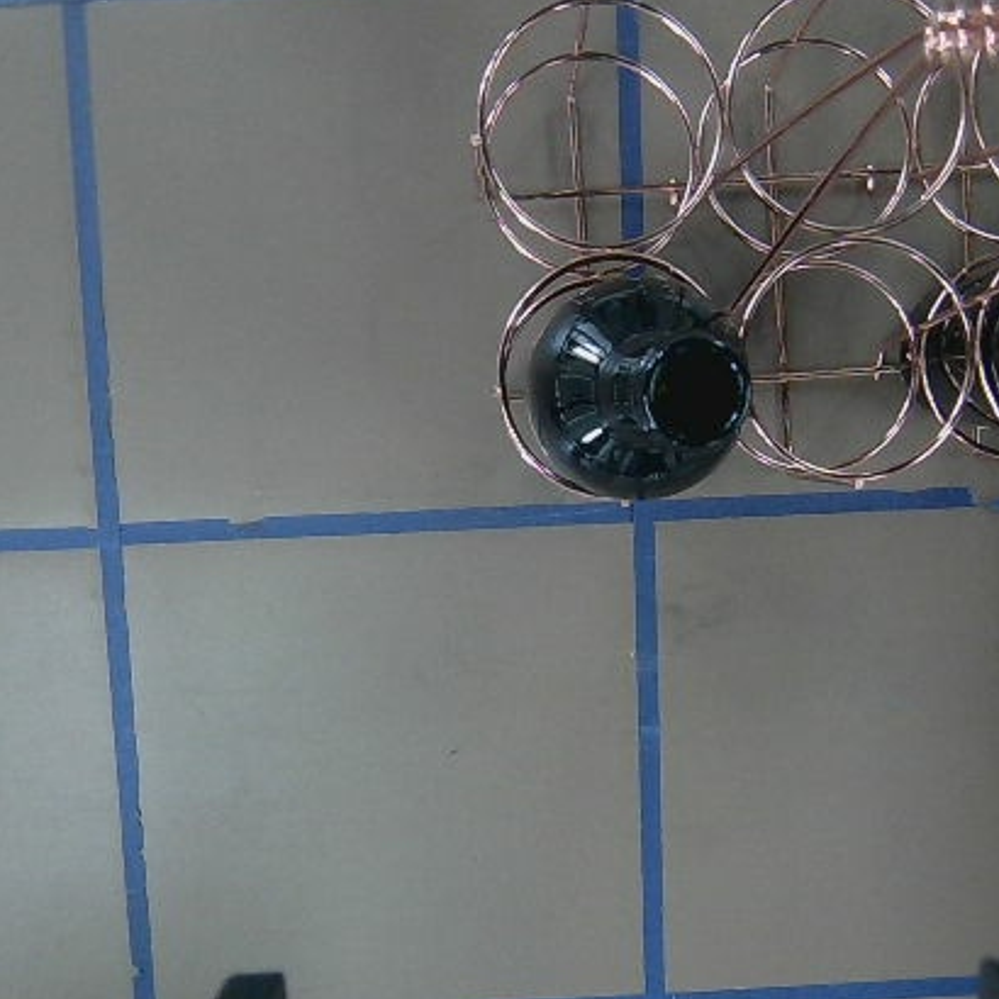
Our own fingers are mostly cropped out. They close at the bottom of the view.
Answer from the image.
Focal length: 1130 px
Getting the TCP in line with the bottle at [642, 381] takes 0.011 m to the right and 0.094 m up.
